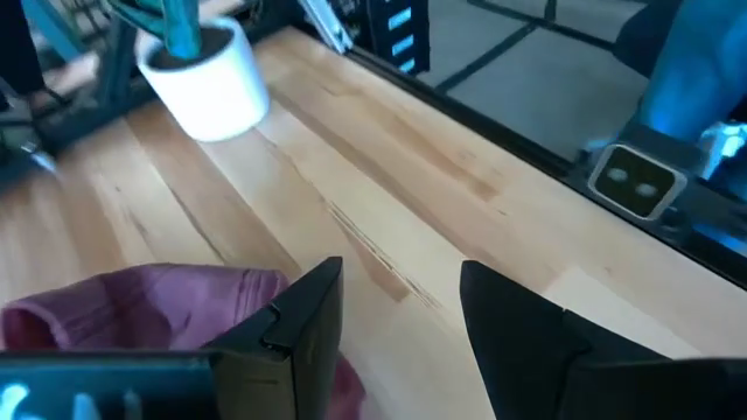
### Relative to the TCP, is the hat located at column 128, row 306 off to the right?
No

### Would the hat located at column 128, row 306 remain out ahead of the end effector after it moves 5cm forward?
Yes

